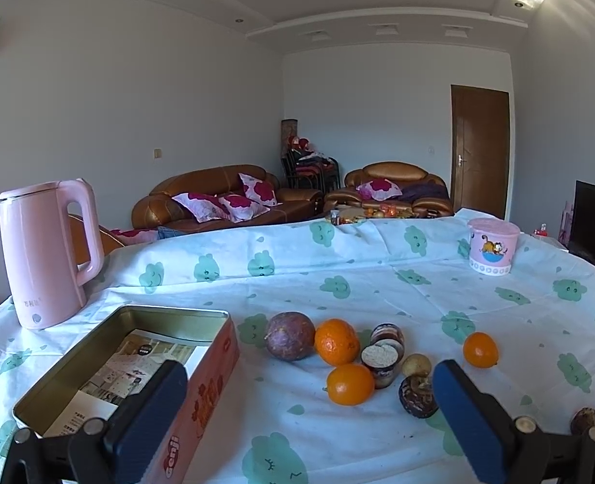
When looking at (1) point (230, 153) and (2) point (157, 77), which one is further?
(1) point (230, 153)

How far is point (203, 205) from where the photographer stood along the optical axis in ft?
7.708

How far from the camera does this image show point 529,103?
2602 mm

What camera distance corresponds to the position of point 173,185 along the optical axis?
8.427 feet

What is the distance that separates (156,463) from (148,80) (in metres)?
3.110

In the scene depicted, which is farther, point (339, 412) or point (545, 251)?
point (545, 251)

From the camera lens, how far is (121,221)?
2290 millimetres

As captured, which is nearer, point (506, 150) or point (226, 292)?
point (226, 292)

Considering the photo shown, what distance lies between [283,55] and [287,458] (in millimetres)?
5347

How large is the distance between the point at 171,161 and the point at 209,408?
2.987 metres

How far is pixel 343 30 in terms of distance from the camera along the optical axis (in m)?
3.386

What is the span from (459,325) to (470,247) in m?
0.243

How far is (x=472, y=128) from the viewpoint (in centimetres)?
353.8

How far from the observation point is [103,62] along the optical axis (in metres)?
1.822

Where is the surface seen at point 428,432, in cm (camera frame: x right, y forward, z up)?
(10.1, 17.6, -14.3)

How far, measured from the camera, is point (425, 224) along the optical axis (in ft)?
1.845

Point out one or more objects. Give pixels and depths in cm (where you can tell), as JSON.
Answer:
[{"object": "pink kettle", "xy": [45, 252]}, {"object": "open pink tin", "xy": [215, 383], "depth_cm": 22.6}, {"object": "purple passion fruit", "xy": [290, 336], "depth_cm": 26.2}, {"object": "small tan fruit", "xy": [416, 364], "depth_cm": 23.1}]

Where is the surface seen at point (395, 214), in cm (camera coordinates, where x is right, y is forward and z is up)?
(71.8, 210.4, 21.1)
